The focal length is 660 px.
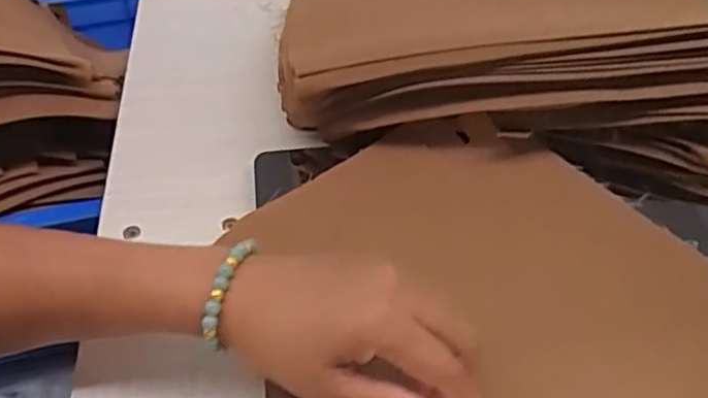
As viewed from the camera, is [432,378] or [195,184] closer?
[432,378]

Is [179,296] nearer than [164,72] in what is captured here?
Yes

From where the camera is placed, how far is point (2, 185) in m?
0.559

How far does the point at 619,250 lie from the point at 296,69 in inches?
10.04

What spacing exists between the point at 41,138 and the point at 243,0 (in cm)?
23.8

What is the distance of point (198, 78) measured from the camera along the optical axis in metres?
0.584

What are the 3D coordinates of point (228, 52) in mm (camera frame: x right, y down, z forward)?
(-116, -136, 607)

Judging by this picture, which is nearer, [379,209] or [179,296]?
[179,296]

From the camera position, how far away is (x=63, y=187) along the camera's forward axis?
56.6 cm

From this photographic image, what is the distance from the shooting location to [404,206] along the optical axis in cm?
50.0

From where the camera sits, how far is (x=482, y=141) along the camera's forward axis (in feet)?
1.650

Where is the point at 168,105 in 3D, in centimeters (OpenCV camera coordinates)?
(-15.6, -7.9, 55.3)

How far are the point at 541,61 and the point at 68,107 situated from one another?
38.1cm

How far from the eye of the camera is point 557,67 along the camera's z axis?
0.467 m

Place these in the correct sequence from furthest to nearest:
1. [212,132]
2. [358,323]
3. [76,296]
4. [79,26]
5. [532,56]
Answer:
[79,26] > [212,132] > [532,56] > [76,296] > [358,323]

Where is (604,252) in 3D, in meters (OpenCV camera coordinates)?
(0.166, 0.035, 0.440)

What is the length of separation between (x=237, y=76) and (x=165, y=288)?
0.293 meters

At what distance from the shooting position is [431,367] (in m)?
0.309

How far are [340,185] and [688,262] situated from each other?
0.238 metres

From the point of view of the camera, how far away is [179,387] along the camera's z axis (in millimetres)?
382

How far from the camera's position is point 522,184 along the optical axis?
1.573 feet

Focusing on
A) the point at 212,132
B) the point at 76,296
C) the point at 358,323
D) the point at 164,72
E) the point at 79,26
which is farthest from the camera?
the point at 79,26

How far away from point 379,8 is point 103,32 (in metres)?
0.441
